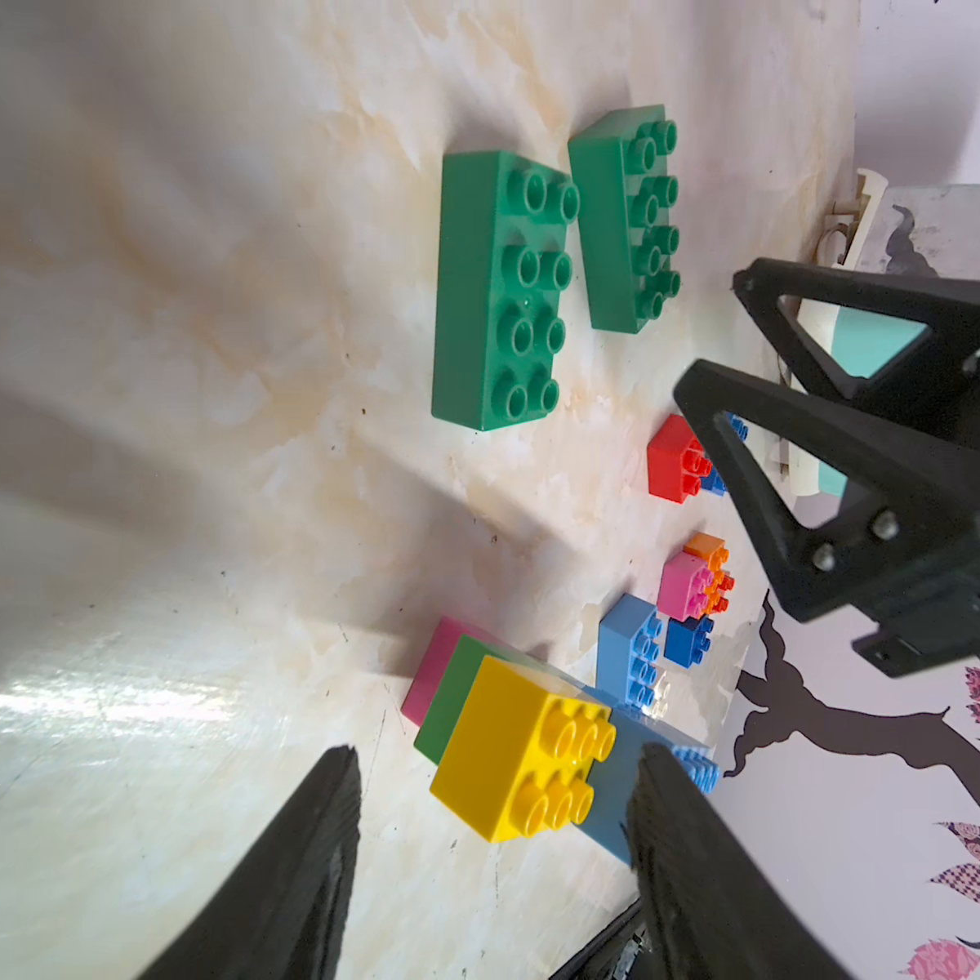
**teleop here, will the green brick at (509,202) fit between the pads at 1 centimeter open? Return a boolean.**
False

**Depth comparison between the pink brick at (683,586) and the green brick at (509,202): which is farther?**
It would be the pink brick.

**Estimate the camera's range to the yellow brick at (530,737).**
12.1 centimeters or so.

